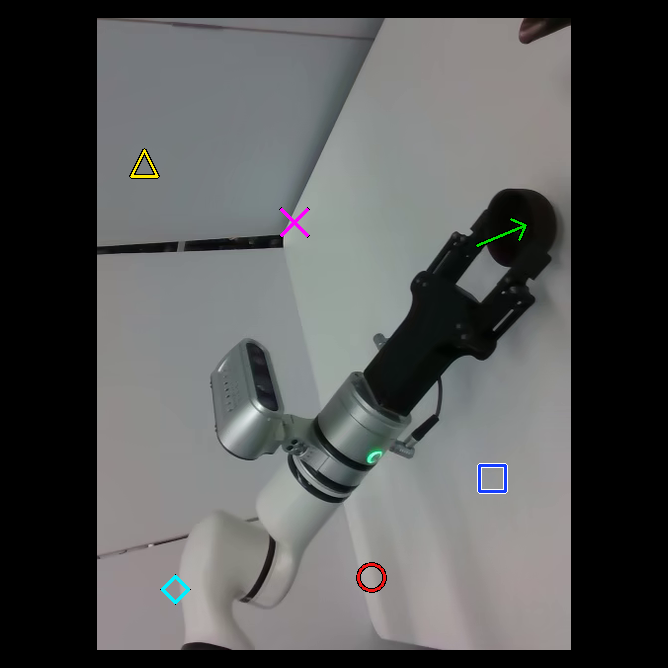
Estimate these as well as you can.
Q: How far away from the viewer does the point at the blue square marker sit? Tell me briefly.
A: Roughly 51.4 cm.
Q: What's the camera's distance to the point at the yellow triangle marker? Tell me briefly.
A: About 73.5 cm.
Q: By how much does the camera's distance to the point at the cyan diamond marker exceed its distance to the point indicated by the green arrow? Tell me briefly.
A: Just about 29.2 cm.
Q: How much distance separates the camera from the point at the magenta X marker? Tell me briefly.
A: Around 92.1 cm.
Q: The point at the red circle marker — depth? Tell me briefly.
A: 77.0 cm.
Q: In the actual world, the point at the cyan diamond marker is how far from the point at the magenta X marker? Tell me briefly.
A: Roughly 52.9 cm.
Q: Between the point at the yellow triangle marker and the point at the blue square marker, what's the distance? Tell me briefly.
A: roughly 54.0 cm
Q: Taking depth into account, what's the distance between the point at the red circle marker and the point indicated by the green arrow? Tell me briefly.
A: approx 52.9 cm
